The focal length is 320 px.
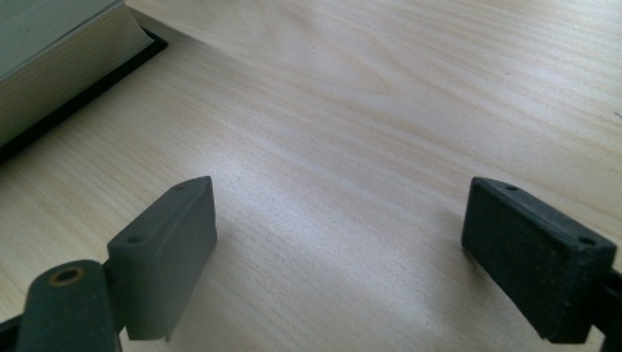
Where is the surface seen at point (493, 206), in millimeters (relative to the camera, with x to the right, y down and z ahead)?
(44, 7, 77)

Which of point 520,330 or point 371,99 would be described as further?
point 371,99

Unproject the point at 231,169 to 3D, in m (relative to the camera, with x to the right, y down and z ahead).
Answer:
(-0.029, -0.002, 0.116)

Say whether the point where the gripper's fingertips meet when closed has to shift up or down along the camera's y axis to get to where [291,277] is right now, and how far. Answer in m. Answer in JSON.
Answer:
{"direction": "down", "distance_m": 0.025}

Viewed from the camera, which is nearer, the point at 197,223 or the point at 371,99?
the point at 197,223

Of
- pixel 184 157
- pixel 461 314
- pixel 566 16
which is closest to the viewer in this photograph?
pixel 461 314

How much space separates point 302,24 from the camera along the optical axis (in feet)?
0.510

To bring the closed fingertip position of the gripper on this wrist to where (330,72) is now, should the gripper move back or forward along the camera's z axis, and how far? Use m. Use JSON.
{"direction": "forward", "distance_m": 0.027}

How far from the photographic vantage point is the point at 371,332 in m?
0.090

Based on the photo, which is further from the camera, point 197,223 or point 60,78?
point 60,78

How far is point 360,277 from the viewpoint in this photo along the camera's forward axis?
9.7 centimetres

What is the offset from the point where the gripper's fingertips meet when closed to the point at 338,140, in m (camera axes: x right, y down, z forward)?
(0.002, -0.020, 0.009)

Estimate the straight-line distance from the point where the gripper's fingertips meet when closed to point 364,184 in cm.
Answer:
1.1

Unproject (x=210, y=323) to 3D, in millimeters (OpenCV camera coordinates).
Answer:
(-29, 43, 91)

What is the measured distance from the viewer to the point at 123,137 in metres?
0.124

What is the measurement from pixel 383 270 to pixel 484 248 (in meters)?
0.030

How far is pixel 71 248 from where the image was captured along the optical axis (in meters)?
0.103

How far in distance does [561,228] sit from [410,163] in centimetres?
5.7

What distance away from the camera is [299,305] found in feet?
0.307

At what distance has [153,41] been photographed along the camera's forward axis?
0.147m

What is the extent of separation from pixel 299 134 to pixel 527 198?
0.077 metres

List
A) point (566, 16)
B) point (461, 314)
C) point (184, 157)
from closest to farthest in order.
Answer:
point (461, 314), point (184, 157), point (566, 16)

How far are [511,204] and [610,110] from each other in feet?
0.323

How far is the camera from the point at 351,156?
11.8cm

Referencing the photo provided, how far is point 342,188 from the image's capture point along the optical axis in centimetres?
11.2

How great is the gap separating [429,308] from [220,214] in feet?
0.234

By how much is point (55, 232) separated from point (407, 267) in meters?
0.116
